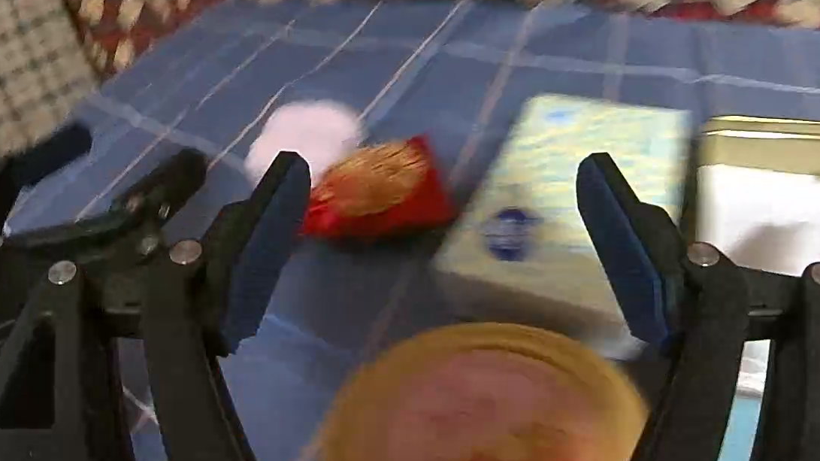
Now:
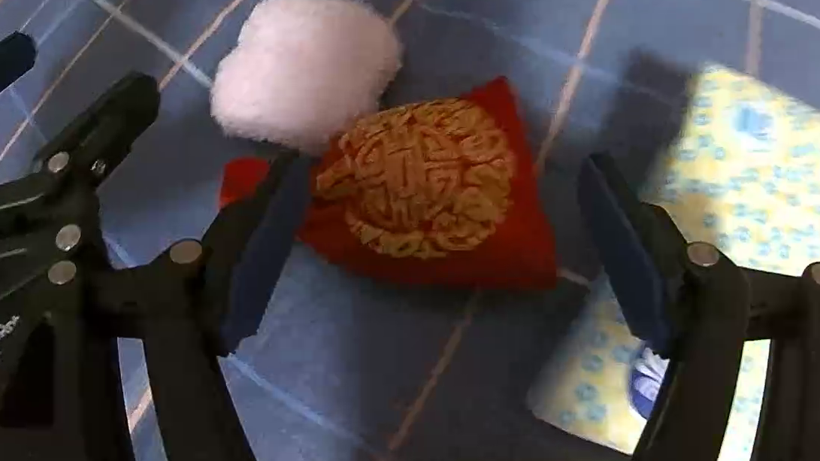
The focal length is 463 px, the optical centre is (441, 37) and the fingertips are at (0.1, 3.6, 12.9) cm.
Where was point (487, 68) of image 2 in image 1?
[416, 134]
